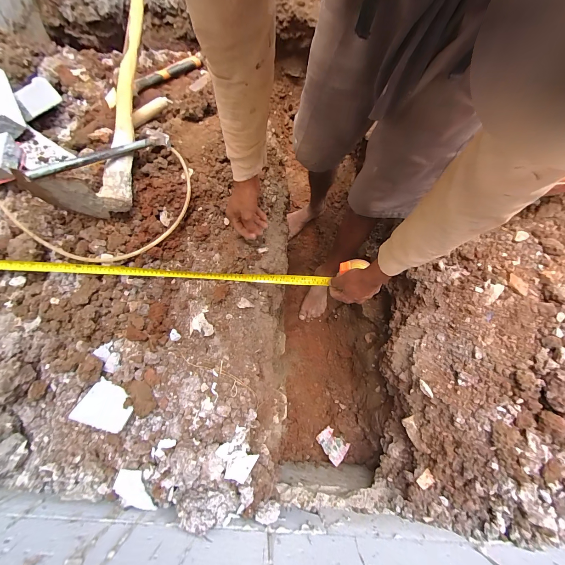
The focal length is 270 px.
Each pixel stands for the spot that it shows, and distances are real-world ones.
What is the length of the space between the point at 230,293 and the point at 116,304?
271 millimetres

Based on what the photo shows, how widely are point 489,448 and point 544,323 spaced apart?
0.959ft

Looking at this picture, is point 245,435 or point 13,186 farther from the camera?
point 13,186

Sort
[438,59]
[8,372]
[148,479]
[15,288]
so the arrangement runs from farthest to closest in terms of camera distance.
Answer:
[15,288], [8,372], [148,479], [438,59]

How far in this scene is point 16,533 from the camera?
0.417 metres

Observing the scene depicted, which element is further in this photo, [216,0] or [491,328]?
[491,328]

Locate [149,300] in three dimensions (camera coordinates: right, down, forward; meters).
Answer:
(-0.321, 0.043, 0.655)

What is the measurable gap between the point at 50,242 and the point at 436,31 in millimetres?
891

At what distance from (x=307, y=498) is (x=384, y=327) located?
502 mm

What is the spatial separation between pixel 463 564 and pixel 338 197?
1075 mm

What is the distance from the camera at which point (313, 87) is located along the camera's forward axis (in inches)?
22.27

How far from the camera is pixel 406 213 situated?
671mm

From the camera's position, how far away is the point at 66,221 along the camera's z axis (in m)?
0.693

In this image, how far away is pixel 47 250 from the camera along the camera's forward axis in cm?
68.4

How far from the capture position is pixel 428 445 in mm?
592

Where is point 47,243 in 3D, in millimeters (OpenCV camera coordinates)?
(-571, -94, 658)

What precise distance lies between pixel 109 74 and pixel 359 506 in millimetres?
1387

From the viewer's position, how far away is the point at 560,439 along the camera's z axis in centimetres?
53.7

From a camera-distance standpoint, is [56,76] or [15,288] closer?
[15,288]

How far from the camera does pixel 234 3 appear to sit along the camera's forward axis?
31.0 cm

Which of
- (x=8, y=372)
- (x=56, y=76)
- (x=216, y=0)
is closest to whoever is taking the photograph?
(x=216, y=0)

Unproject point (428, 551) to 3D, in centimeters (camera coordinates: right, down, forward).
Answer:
(25.4, 46.6, 46.9)

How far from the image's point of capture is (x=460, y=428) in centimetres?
55.5
